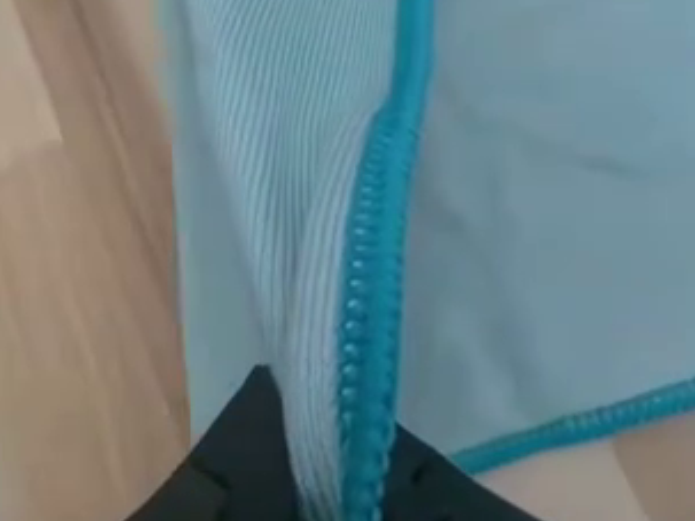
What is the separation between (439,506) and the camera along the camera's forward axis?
6.7cm

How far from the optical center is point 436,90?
7.20 inches

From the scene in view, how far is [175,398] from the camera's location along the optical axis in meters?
0.18

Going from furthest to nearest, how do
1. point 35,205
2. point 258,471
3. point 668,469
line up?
point 35,205, point 668,469, point 258,471

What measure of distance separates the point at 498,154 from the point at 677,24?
5.0cm

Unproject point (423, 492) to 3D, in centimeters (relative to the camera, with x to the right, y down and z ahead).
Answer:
(0.6, 2.1, 6.9)

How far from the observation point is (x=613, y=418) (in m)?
0.17

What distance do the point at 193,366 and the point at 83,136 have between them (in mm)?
70

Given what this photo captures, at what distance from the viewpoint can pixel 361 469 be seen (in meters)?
0.07

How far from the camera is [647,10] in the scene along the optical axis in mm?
186

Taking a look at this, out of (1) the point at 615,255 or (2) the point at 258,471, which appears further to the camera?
(1) the point at 615,255

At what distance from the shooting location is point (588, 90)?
0.599 ft

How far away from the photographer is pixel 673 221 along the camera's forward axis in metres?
0.18

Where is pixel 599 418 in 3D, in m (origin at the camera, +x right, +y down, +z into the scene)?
(0.052, 0.034, 0.170)

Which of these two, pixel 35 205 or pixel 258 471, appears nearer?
pixel 258 471

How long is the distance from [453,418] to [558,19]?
97 mm

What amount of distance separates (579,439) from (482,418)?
2.0cm

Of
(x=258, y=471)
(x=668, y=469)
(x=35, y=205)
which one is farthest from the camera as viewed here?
(x=35, y=205)

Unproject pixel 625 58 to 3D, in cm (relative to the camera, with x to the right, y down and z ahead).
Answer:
(6.2, -4.6, 18.4)

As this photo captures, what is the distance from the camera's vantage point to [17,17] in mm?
201

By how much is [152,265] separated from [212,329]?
23 mm

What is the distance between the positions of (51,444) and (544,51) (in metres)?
0.15

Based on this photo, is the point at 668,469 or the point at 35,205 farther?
the point at 35,205
